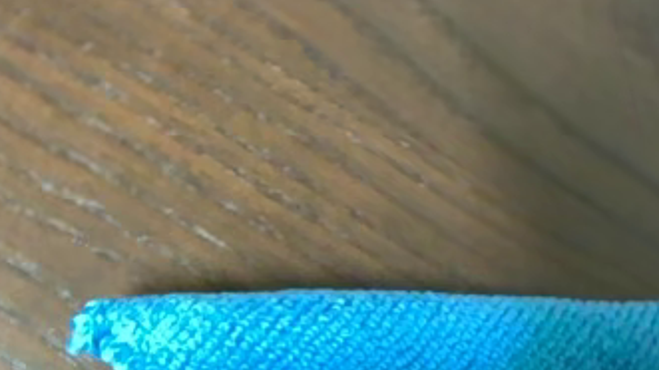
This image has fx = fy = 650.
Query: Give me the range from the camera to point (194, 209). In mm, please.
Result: 117 mm or so.
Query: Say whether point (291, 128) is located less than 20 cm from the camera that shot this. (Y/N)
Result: Y.
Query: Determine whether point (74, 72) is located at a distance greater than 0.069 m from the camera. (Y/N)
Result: Y.
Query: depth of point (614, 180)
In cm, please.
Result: Approximately 13.3 cm.
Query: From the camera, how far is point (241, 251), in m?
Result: That's 0.116 m.
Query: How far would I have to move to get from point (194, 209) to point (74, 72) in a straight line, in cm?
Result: roughly 3.3 cm
